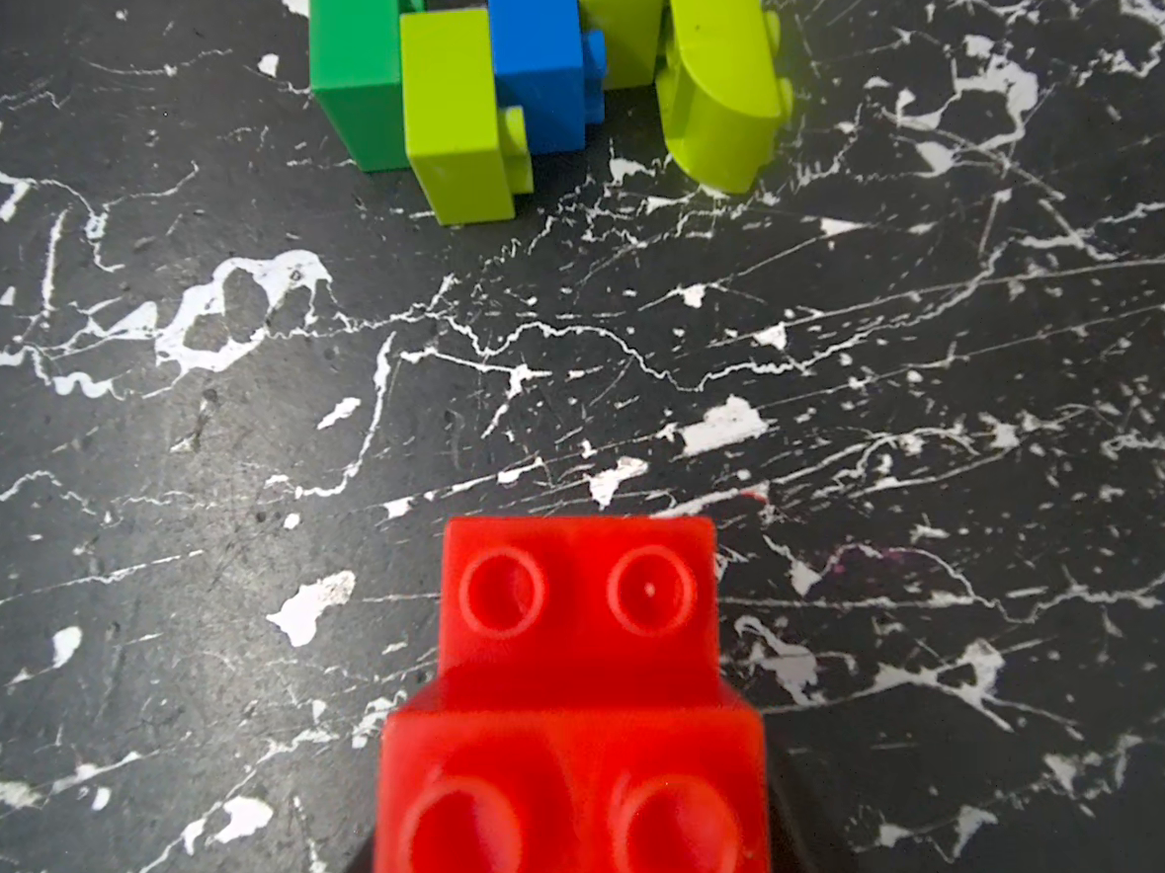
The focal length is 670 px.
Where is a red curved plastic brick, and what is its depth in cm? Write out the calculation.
Position in the image: (573, 783)
Endpoints: (382, 748), (763, 748)
Span in the image = 763 - 382 = 381 px
Real span ≈ 3.3 cm
Depth = focal length * real span / span in the image = 670 * 3.3 / 381 = 5.8 cm
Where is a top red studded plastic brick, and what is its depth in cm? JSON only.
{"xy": [593, 594], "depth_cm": 7.4}
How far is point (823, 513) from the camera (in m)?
0.15
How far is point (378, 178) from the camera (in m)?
0.17
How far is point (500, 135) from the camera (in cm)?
14.1
